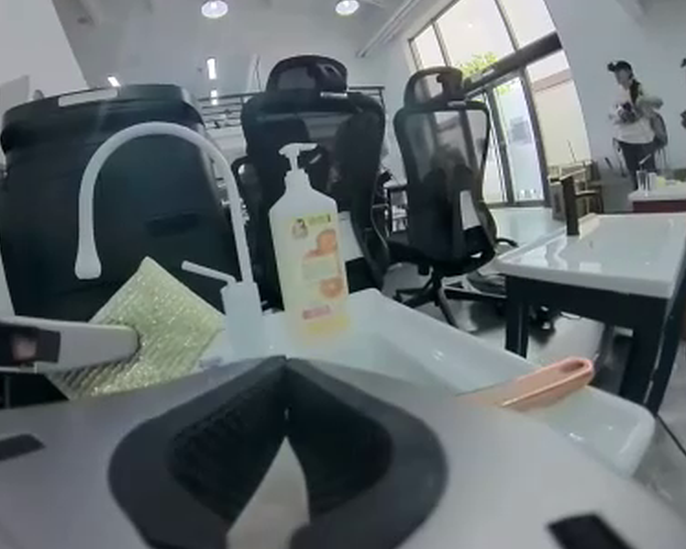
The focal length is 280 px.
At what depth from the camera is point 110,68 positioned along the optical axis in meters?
2.83

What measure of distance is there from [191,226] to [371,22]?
20.733 feet

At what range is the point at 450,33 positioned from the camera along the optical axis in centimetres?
401.2

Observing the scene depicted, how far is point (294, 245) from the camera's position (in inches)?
15.01

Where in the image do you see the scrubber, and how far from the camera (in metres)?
(149, 316), 0.183 metres

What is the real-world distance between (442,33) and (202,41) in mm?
4591

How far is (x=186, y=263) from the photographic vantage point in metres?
0.33

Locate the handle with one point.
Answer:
(545, 384)

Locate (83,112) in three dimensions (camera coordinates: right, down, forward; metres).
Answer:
(-0.510, -0.306, 0.341)

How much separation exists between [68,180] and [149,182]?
0.18 meters

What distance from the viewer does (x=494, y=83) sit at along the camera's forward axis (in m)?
3.91

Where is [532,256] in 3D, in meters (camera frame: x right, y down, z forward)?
(0.473, -0.031, 0.642)

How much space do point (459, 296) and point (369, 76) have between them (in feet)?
17.42

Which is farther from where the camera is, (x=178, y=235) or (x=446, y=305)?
(x=446, y=305)

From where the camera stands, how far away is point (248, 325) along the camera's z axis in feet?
1.28

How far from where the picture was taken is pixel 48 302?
39.7 centimetres

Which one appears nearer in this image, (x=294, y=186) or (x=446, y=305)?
(x=294, y=186)

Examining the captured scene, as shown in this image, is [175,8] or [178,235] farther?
[175,8]

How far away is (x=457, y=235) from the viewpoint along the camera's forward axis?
108.3cm
